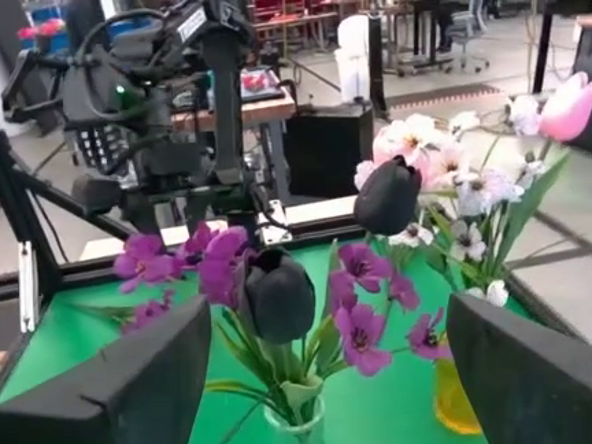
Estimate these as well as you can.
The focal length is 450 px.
Which vertical adjustment, up or down in the camera picture, aims the jaws straight at the pink tulip near (566, 110)?
=> up
Which vertical adjustment, up or down in the camera picture, aims the jaws straight at the yellow vase near (454, 411)?
=> down
In which lateral direction, left or right, does the dark bloom near (384, 207) sit relative to the gripper?
=> right
How much farther forward along the gripper's pointing direction is the yellow vase near (454, 411) than the fingertips, in meters? Just the number.
=> 0.266
Is the gripper currently to the right of the pink tulip near (566, 110), so that it must move left? True or false?
=> False.
What's the remaining forward stroke to the dark bloom near (384, 207), in meters? Just the number.
=> 0.146
